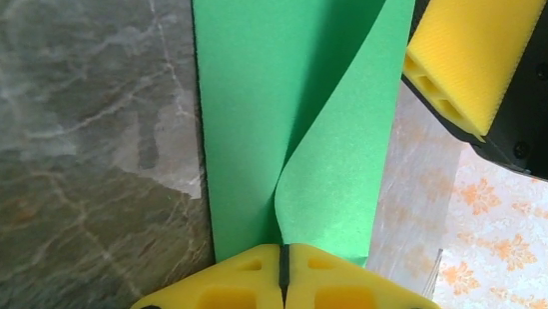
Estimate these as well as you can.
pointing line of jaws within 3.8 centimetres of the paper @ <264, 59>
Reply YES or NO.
NO

